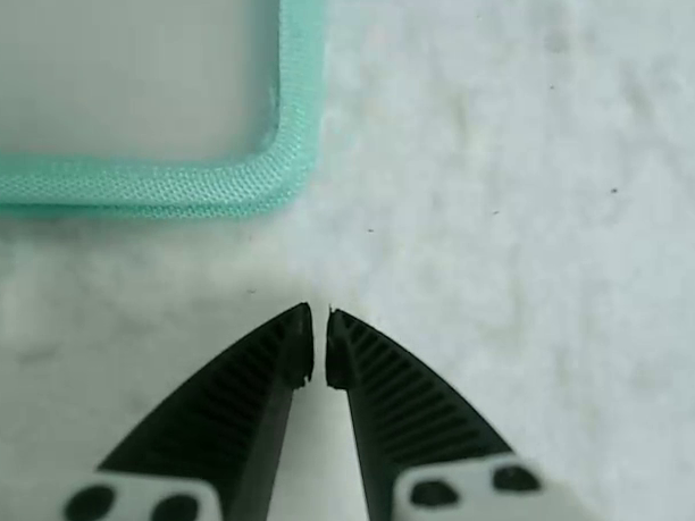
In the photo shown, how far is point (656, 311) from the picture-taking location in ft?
0.443

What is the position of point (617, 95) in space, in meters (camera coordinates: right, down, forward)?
(0.076, -0.046, 0.143)

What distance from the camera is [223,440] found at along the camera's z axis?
91 mm

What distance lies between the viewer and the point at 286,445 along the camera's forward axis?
0.439 feet

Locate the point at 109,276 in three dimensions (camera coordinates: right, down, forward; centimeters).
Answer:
(-6.4, 0.4, 14.1)

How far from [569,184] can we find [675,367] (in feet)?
0.182

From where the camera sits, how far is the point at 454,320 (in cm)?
13.6

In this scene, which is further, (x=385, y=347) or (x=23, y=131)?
(x=23, y=131)

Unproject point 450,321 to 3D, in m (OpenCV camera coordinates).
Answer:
(0.027, 0.016, 0.136)

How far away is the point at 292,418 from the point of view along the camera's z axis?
0.443 ft

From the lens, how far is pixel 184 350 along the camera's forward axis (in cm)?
13.8

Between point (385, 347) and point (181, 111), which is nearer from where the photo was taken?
point (385, 347)

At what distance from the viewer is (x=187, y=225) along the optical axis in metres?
0.142

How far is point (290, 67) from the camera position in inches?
5.66

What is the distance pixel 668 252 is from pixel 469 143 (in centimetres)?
6.1

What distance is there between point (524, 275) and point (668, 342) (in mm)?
41

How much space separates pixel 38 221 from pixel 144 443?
0.281 feet

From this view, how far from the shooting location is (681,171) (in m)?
0.140

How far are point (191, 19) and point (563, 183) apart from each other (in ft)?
0.380

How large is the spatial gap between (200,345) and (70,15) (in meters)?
0.103
